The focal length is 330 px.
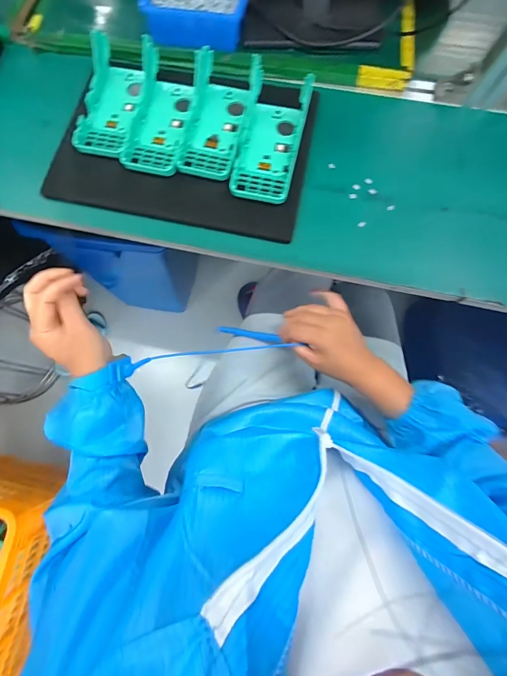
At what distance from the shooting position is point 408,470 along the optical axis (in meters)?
0.316

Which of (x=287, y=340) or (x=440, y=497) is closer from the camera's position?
(x=440, y=497)

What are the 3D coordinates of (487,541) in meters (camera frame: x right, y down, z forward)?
(0.125, 0.109, 0.210)

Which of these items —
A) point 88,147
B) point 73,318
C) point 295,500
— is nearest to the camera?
point 295,500

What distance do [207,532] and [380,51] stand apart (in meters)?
0.654

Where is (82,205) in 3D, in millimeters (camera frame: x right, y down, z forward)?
(-253, -197, 445)

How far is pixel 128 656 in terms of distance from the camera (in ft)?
0.611

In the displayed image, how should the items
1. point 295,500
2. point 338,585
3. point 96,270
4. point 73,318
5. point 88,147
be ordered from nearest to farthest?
point 338,585 → point 295,500 → point 73,318 → point 88,147 → point 96,270

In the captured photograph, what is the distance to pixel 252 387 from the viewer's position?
52.2cm

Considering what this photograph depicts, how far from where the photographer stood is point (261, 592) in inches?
7.83

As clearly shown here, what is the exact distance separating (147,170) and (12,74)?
0.294 meters

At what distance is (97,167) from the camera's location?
1.355ft

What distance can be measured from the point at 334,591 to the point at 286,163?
0.438 metres

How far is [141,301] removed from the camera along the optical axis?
3.618ft

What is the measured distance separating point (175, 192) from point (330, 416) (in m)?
0.357

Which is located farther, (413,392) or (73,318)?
(413,392)

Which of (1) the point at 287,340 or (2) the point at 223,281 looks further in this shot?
(2) the point at 223,281

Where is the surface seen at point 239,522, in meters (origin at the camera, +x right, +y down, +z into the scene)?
(-0.013, 0.135, 0.265)

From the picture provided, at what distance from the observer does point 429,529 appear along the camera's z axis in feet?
0.767

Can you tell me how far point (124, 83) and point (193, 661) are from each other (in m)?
0.619

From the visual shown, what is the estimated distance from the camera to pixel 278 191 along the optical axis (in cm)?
42.3

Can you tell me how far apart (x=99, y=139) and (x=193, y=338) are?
0.788 metres

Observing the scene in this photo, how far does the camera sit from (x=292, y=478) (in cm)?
29.7
